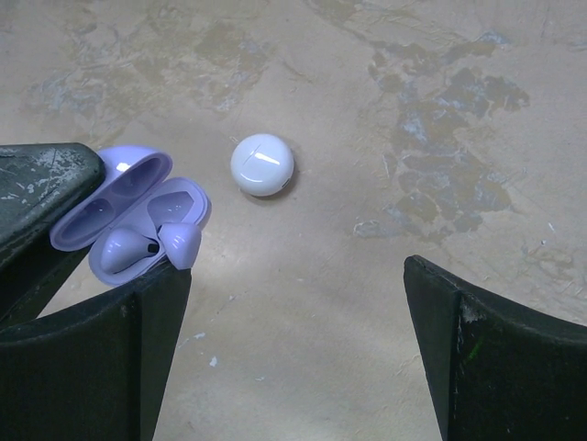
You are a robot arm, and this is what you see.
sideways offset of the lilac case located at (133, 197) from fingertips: 5.8 centimetres left
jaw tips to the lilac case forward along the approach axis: 0.7 centimetres
